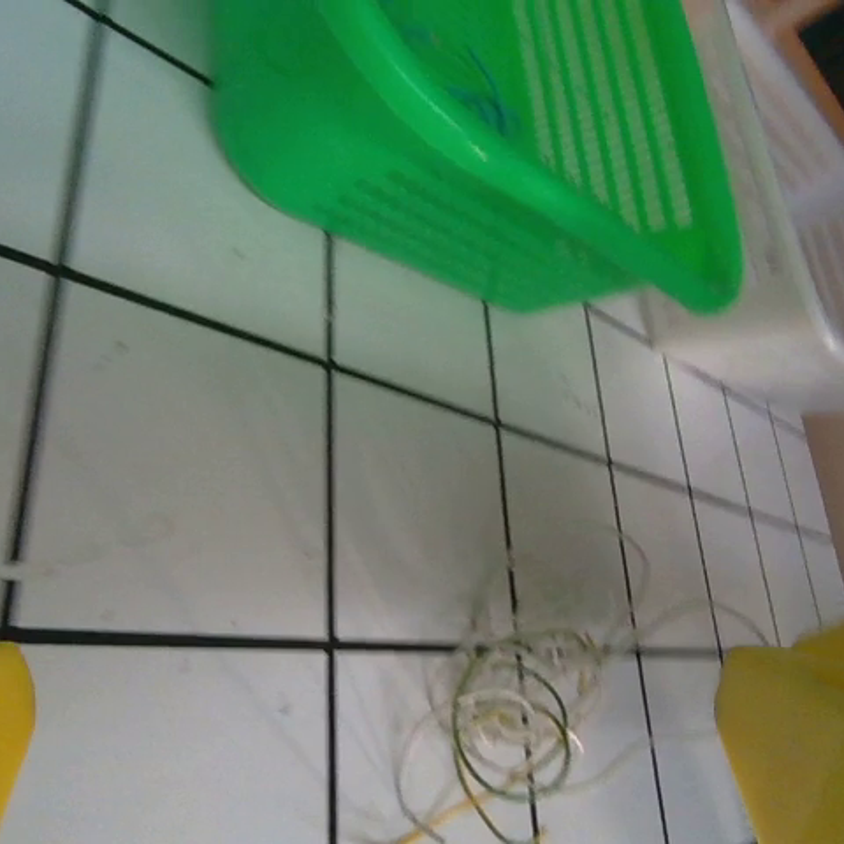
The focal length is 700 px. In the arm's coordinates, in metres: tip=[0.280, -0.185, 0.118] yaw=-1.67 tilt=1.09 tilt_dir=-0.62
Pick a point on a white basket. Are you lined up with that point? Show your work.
White basket: pixel (816, 334)
Going straight down, the gripper lands at: (59, 700)
Gap right in the image: about 0.331 m
Gap up in the image: about 0.189 m
Image right, in the arm's axes = (cos(yaw), sin(yaw)) = (cos(-1.67), sin(-1.67)) = (-0.099, -0.995)
Image up, in the arm's axes = (-sin(yaw), cos(yaw)) = (0.995, -0.099)
Move = gap right * image right + gap up * image up = 0.331 * (-0.099, -0.995) + 0.189 * (0.995, -0.099) = (0.155, -0.348) m
Target = tip + move = (0.280, -0.185) + (0.155, -0.348) = (0.435, -0.533) m
Length of the move = sqrt(0.155^2 + (-0.348)^2) = 0.381 m
Lined up (within 0.02 m)? 0.381 >= 0.02, so no
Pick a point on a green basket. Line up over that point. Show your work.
Green basket: pixel (516, 148)
Going straight down, the gripper lands at: (59, 700)
Gap right in the image: about 0.063 m
Gap up in the image: about 0.144 m
Image right, in the arm's axes = (cos(yaw), sin(yaw)) = (cos(-1.67), sin(-1.67)) = (-0.099, -0.995)
Image up, in the arm's axes = (-sin(yaw), cos(yaw)) = (0.995, -0.099)
Move = gap right * image right + gap up * image up = 0.063 * (-0.099, -0.995) + 0.144 * (0.995, -0.099) = (0.137, -0.077) m
Target = tip + move = (0.280, -0.185) + (0.137, -0.077) = (0.417, -0.262) m
Length of the move = sqrt(0.137^2 + (-0.077)^2) = 0.157 m
Lined up to begin with (within 0.02 m)? 0.157 >= 0.02, so no
